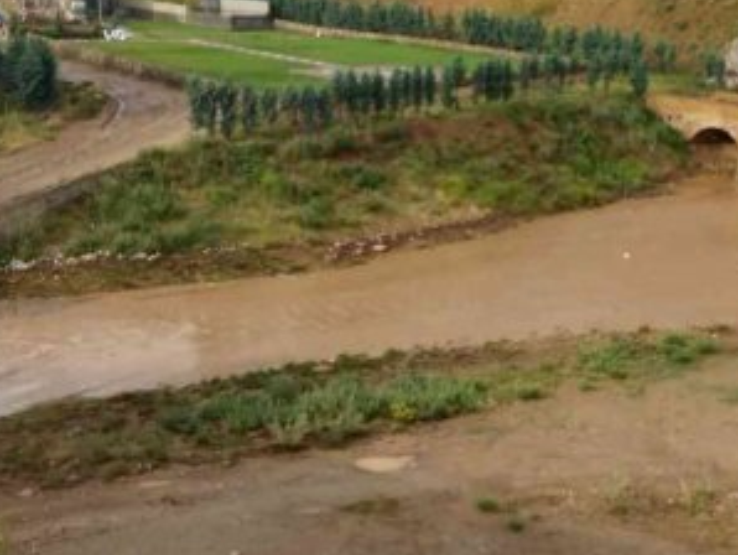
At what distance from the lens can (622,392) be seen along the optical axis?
26.6 meters

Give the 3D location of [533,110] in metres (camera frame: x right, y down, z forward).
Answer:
(6.12, -6.21, 50.09)

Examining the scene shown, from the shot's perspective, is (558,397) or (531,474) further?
(558,397)

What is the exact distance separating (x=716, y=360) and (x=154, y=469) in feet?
40.8

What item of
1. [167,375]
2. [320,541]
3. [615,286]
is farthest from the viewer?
[615,286]

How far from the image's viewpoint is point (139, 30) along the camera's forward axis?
70175mm

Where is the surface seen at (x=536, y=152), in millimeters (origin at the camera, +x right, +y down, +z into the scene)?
(5989, -4479, 48340)

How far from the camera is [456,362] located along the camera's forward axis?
30091mm

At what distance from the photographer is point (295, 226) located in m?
41.1

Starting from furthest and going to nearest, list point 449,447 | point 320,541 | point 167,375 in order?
point 167,375 → point 449,447 → point 320,541

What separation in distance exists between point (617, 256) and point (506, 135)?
951 cm

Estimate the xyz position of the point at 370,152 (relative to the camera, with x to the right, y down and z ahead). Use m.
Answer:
(0.06, -4.15, 45.23)

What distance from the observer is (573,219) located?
148 ft

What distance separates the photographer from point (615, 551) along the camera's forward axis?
18.8 metres

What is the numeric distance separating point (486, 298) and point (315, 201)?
821 centimetres

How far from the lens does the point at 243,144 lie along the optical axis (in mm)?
43263

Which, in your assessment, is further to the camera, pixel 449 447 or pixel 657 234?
pixel 657 234

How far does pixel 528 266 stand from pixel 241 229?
848 centimetres

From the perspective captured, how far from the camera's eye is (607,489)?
829 inches

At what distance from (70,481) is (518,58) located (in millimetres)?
42689

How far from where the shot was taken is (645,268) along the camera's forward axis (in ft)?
129

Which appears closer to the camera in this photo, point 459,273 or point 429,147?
point 459,273

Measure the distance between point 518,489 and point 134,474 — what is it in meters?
6.63
